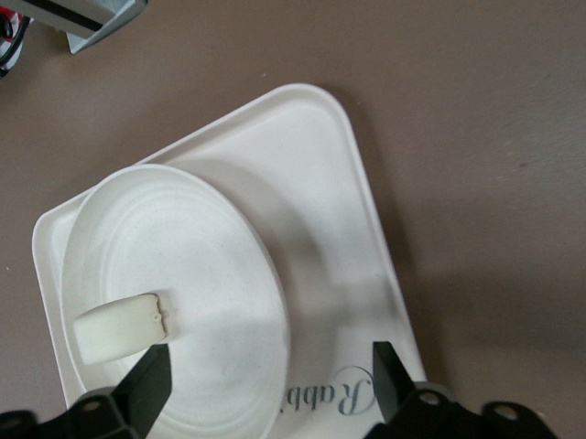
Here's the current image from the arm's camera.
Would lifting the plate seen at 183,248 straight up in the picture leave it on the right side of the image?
no
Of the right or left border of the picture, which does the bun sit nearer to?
left
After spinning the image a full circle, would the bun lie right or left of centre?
left
